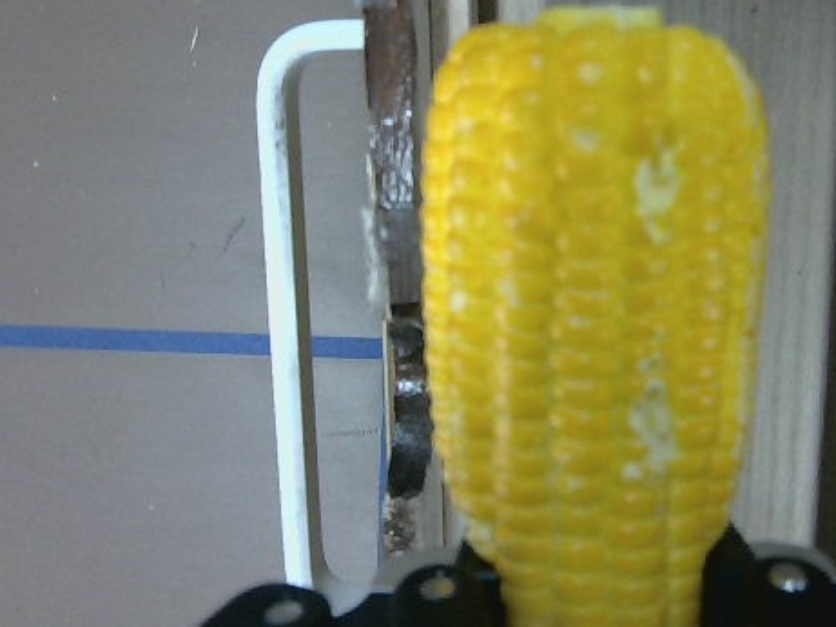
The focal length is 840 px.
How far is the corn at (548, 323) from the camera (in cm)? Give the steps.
Real size ≈ 4.3 cm
Edges: (427, 323), (755, 323)
Apparent size = 755 - 427 = 328 px
Depth = focal length * real size / apparent size = 840 * 4.3 / 328 = 11.0 cm
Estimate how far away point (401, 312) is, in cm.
18.0
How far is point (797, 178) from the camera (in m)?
0.241
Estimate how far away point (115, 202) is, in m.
0.362
